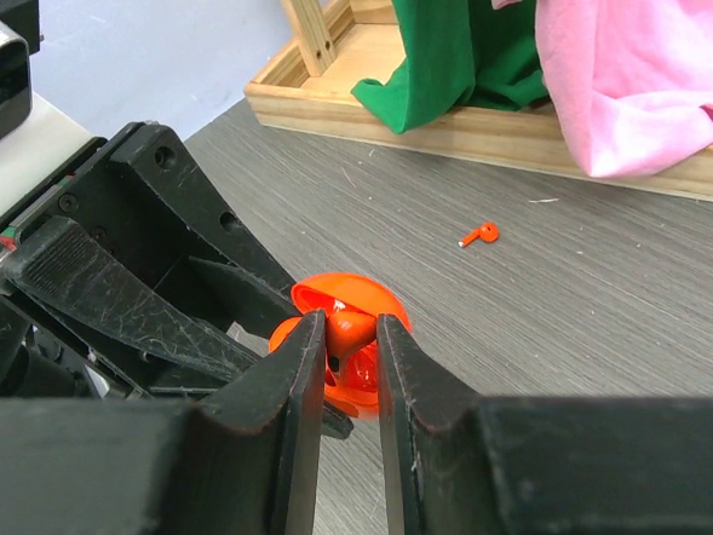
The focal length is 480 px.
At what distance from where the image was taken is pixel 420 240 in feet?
1.37

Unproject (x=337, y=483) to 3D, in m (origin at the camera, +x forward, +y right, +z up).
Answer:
(0.315, -0.013, -0.144)

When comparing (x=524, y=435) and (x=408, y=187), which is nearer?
(x=524, y=435)

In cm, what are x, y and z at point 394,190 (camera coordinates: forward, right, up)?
(46.2, 3.7, 7.5)

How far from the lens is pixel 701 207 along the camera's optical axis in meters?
0.36

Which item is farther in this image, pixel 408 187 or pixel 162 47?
pixel 162 47

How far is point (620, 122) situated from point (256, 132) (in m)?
0.41

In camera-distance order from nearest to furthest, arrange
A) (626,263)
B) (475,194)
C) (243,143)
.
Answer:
(626,263), (475,194), (243,143)

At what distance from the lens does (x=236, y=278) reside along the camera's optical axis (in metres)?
0.18

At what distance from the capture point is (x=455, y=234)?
41.1 cm

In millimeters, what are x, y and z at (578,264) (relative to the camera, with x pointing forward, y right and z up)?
(363, 170, 2)

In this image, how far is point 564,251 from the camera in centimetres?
37.3

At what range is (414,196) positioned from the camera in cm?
45.0

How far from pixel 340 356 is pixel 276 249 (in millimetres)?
318

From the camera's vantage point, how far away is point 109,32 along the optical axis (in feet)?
1.77

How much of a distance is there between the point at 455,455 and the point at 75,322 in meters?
0.15

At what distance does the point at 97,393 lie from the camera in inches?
15.93

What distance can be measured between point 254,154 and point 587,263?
0.38m

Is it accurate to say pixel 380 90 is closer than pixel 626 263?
No

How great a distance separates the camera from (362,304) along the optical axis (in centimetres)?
15.7

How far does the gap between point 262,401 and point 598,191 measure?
39.5 cm

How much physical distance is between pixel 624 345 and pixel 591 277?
57 mm

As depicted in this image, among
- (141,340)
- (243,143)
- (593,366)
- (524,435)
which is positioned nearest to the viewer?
(524,435)
